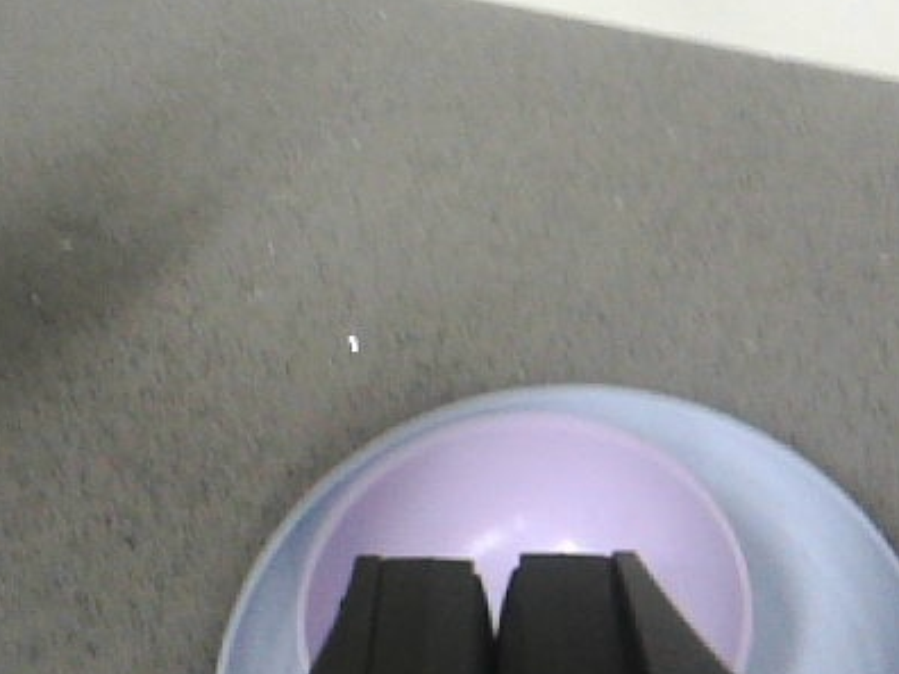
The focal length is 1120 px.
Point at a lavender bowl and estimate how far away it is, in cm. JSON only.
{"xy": [502, 486], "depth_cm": 38.8}
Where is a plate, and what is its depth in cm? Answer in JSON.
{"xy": [845, 663], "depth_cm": 36.4}
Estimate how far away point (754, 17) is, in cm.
60.9
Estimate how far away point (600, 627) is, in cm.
10.5
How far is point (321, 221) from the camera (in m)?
0.55
